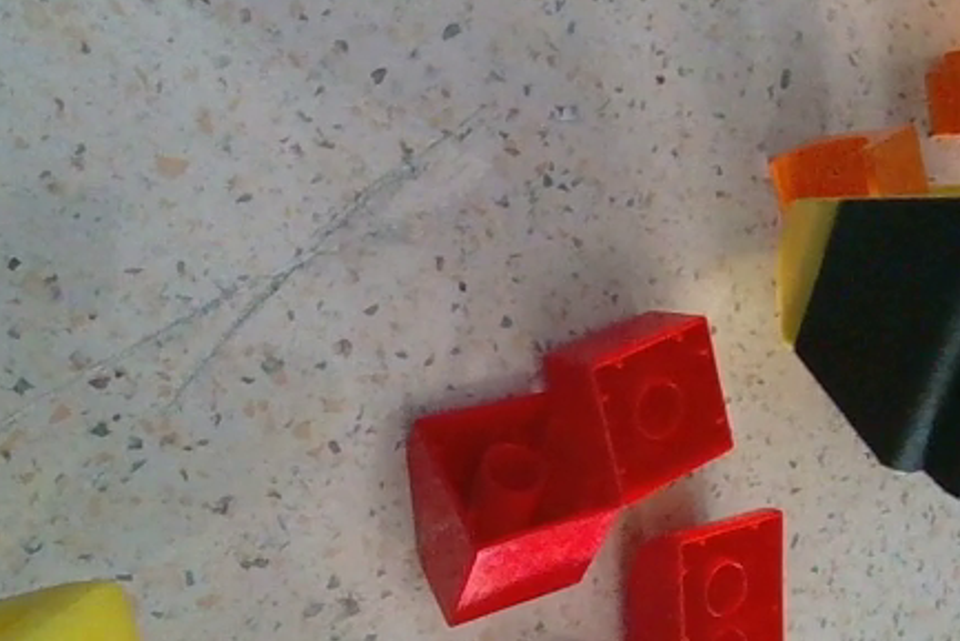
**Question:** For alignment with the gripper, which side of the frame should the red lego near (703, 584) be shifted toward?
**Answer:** Left.

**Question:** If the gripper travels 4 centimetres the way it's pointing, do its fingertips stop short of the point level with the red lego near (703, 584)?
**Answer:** Yes.

